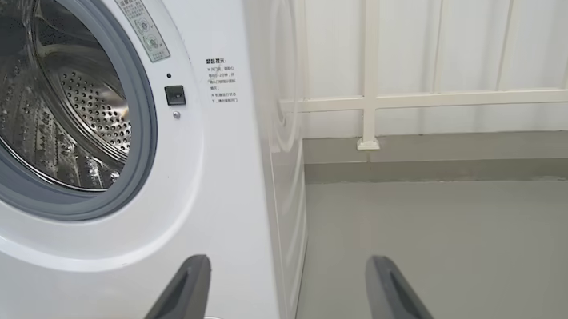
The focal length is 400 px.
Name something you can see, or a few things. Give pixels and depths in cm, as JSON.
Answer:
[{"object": "white railing", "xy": [484, 96], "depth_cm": 116.6}]

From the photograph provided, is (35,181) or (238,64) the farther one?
(35,181)

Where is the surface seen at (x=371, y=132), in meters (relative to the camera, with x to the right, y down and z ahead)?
(0.270, -0.083, 1.253)

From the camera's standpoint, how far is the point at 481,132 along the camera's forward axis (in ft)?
4.41

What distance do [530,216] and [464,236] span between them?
0.665ft

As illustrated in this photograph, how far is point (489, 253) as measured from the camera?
2.852 feet

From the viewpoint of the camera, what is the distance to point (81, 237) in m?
0.56

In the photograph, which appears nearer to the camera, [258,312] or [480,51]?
[258,312]

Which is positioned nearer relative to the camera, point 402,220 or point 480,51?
point 402,220

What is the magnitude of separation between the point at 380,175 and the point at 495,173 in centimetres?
33.9

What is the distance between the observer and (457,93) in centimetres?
117.9

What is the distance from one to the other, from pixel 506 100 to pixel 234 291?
1.01 m

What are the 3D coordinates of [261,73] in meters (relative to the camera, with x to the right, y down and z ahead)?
(-0.026, -0.096, 0.458)

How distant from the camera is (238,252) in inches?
20.11

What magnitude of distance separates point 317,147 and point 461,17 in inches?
21.74

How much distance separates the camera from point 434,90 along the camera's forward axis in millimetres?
1216

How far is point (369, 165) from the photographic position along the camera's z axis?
123.5cm

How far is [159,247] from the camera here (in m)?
0.53
